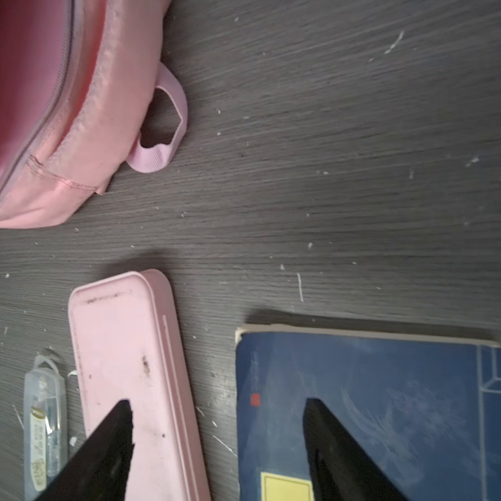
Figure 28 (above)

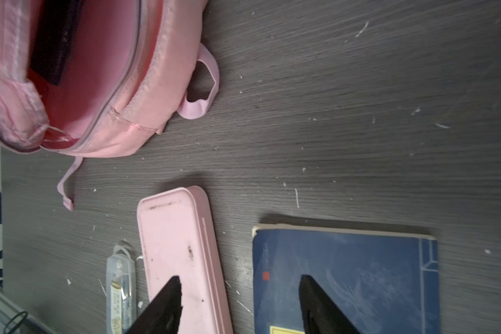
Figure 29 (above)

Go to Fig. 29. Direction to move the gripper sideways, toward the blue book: right.
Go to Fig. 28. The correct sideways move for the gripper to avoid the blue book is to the left.
